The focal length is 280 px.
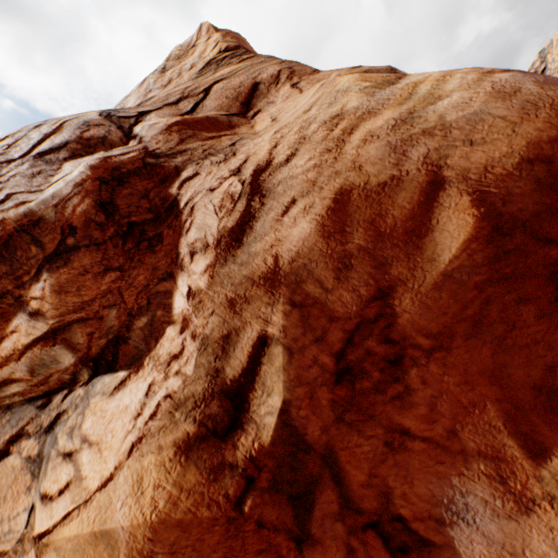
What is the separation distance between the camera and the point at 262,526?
145 inches

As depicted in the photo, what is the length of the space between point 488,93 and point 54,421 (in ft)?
31.4

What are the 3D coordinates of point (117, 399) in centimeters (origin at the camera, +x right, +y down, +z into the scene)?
(-304, 227, 525)

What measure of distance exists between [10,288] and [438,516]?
10.5 m

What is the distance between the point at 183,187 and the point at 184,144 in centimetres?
197

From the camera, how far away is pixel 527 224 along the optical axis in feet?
11.8

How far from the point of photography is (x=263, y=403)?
4.31 meters

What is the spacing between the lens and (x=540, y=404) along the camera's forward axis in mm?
3646

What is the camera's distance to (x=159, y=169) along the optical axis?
702cm

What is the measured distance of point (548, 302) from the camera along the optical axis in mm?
3537

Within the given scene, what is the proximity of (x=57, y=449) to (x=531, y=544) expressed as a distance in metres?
7.09

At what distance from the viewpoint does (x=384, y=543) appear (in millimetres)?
3660

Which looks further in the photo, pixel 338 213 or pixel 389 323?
pixel 338 213

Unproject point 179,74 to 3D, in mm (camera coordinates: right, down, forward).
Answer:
(-4872, -9979, 13617)

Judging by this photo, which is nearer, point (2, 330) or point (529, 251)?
point (529, 251)

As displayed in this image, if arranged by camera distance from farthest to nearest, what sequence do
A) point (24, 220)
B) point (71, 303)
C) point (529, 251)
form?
point (24, 220) > point (71, 303) > point (529, 251)

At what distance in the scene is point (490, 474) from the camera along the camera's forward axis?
3.58m

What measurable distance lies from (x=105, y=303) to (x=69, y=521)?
3.92 metres

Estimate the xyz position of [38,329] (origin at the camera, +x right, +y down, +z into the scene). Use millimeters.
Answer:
(-5842, 1219, 6785)

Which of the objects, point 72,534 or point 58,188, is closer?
point 72,534

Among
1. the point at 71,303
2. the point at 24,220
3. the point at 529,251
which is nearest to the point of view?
the point at 529,251

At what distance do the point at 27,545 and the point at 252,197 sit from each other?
6.66m

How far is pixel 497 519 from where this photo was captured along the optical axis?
3443mm
